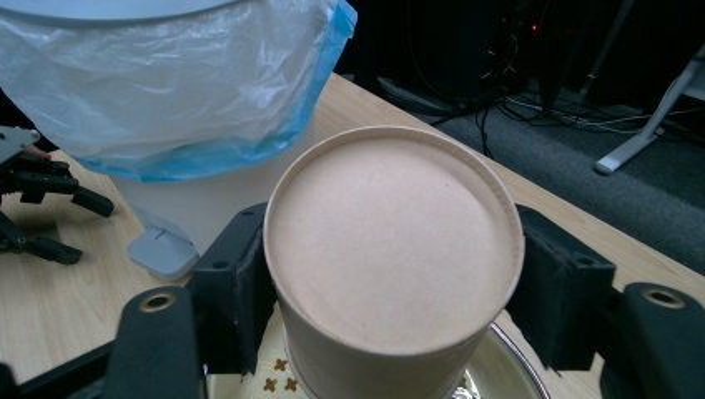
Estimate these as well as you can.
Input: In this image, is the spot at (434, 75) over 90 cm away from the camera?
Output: Yep
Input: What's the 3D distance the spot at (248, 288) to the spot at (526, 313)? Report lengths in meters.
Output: 0.06 m
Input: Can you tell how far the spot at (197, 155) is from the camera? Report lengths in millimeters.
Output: 248 mm
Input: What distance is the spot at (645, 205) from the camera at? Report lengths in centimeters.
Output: 136 cm
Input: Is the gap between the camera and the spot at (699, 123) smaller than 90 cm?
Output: Nope
